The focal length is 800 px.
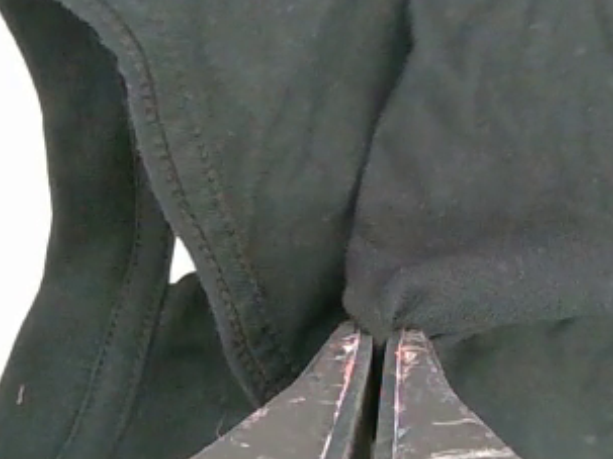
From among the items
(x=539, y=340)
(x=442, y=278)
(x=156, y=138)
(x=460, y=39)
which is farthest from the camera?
(x=539, y=340)

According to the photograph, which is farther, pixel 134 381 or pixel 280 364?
pixel 134 381

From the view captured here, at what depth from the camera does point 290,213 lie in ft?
0.560

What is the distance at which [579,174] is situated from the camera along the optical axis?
0.650 feet

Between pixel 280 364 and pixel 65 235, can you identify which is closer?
pixel 280 364

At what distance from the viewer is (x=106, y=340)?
7.44 inches

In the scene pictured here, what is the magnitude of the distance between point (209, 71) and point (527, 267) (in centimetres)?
8.6

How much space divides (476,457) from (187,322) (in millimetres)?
129

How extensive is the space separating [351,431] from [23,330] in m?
0.119

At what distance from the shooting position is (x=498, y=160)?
19.1cm

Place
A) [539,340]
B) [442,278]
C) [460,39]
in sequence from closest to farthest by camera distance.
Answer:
[442,278] < [460,39] < [539,340]

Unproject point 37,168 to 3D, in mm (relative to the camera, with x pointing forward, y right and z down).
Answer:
(197, -63, -14)

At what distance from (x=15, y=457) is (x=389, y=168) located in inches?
4.09

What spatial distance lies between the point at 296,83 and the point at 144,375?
7.8 centimetres

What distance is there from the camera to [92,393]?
18.5 cm

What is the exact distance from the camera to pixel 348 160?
18.2 cm

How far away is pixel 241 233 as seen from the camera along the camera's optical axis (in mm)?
163

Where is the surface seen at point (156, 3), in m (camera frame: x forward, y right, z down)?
(0.157, -0.028, -0.043)

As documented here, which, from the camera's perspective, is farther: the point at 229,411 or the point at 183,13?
the point at 229,411

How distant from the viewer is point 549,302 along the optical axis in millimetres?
191

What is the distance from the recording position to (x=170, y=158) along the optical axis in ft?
0.499

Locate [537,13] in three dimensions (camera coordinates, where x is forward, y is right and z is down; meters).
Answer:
(0.203, 0.060, -0.057)

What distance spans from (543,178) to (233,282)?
85 mm
